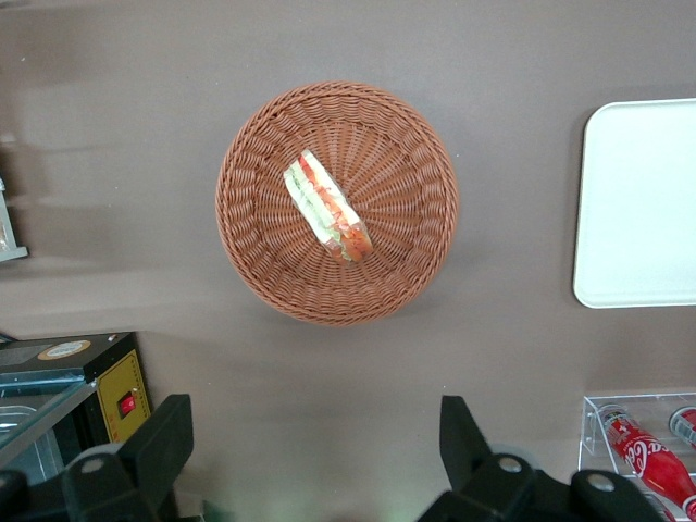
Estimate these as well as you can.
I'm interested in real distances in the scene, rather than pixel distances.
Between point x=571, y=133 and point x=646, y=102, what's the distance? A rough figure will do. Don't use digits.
Ninety-two millimetres
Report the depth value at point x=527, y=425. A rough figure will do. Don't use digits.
Six hundred thirty millimetres
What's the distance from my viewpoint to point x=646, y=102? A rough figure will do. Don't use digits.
Five hundred eighteen millimetres
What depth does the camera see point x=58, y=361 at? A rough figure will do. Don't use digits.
Five hundred twenty-four millimetres
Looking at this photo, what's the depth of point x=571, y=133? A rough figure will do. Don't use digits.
Five hundred thirty-two millimetres
